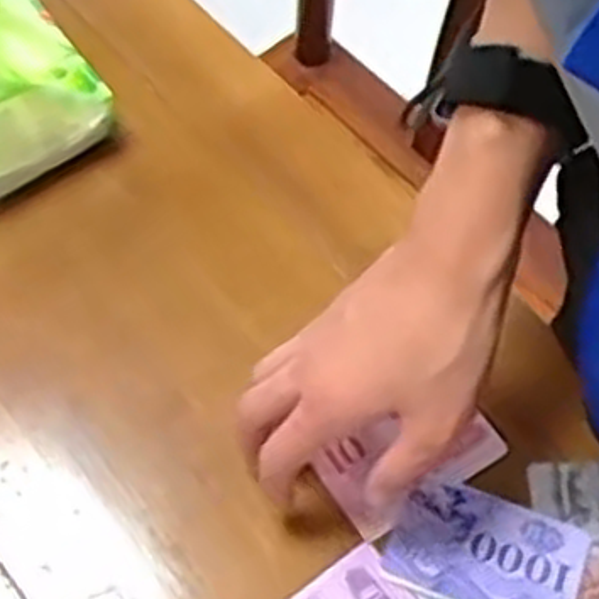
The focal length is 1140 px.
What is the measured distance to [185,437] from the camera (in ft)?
1.876

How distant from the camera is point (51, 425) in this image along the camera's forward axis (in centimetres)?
56.7

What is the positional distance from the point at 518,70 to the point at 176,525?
269 mm

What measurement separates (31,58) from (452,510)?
0.336 metres

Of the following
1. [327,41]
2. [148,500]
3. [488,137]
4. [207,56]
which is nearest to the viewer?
[488,137]

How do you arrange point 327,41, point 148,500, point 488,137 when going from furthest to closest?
point 327,41 → point 148,500 → point 488,137

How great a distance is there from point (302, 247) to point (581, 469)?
0.180m

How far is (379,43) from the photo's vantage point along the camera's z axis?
1.040m

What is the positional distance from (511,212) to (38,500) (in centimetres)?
26.6

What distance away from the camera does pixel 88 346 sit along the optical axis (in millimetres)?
586

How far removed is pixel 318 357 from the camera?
48.8 centimetres

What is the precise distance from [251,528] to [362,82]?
56.8cm

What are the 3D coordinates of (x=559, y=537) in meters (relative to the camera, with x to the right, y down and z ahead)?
(0.119, 0.109, 0.544)

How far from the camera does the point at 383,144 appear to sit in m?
0.994

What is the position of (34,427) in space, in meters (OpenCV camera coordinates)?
(-0.132, 0.063, 0.565)

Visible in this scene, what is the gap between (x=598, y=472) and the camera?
56.5 centimetres

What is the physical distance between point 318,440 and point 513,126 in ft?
0.502

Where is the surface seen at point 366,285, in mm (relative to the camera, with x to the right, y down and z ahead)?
(28, -6, 485)

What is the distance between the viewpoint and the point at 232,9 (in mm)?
2053

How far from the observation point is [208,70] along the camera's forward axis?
67.5 centimetres

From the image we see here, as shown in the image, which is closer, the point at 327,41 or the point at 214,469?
the point at 214,469

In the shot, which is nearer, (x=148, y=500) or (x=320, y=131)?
(x=148, y=500)

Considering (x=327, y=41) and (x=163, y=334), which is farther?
(x=327, y=41)
